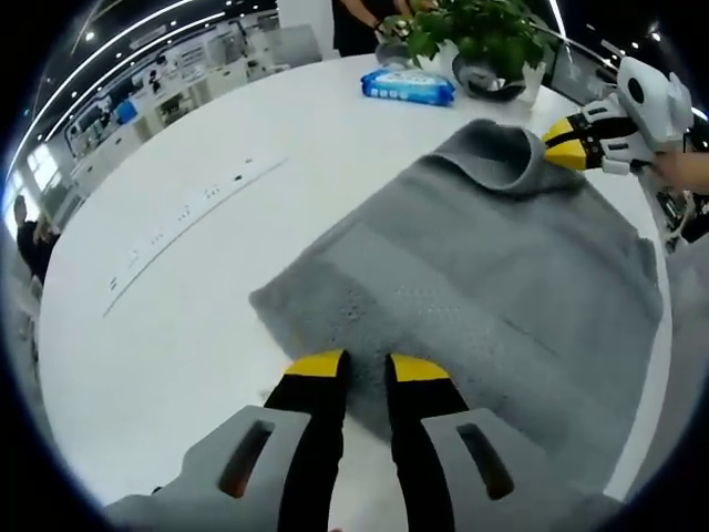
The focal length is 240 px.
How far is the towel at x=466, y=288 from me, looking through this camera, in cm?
About 14.2 cm.

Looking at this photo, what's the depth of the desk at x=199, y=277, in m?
About 0.154 m.

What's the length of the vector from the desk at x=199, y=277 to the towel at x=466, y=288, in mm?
About 198 mm.

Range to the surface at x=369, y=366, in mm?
About 117 mm.

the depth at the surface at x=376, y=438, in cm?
About 9.7 cm.

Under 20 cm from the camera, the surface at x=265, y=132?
No.

